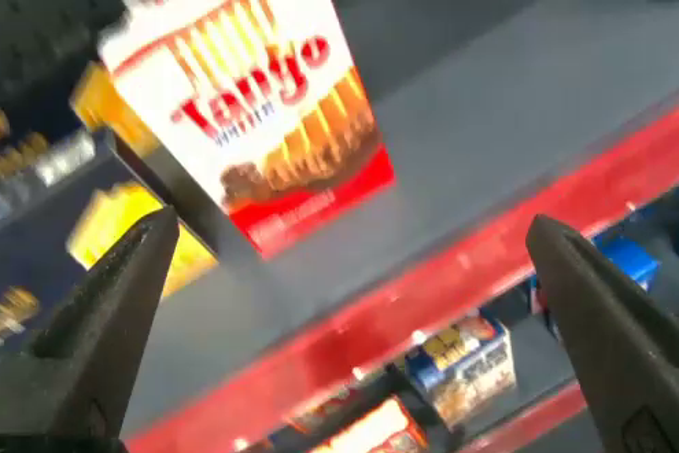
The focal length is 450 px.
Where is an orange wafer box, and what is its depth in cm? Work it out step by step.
Location: (236, 77)
Opposite edges: (171, 152), (346, 45)
Size in pixels = √((346 − 171)² + (152 − 45)²) = 205 px
Real size ≈ 9.3 cm
Distance = focal length × real size / size in pixels = 450 × 9.3 / 205 = 20.4 cm
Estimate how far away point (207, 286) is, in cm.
28.8
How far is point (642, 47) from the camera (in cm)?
26.9
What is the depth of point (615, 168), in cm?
24.4
